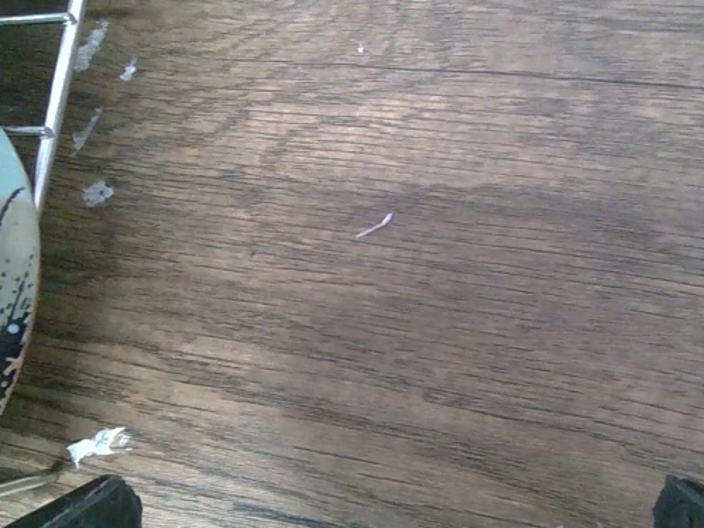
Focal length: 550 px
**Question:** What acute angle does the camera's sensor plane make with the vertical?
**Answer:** 69°

